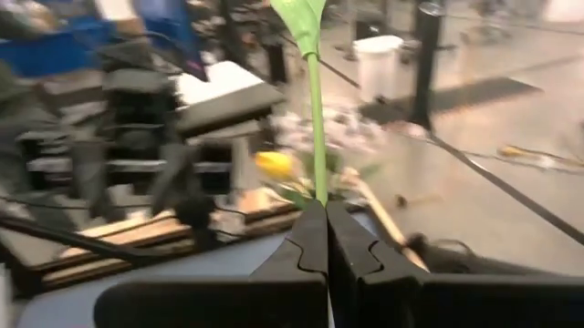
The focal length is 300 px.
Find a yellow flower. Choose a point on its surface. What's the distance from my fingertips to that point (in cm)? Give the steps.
Where the fingertips would meet: pixel (325, 214), depth ≈ 10.9 cm
Yellow flower: pixel (272, 160), depth ≈ 35.6 cm
Forward = object depth - fingertip depth = 35.6 - 10.9 = 24.7 cm
Right of the fingertips ≈ -4.0 cm
Down from the fingertips ≈ -2.3 cm
Total distance = √(forward² + right² + down²) = √(24.7² + (-4.0)² + (-2.3)²) = 25.1 cm
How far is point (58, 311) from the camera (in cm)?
57.4
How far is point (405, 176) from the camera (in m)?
2.118
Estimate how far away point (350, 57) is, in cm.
445.9
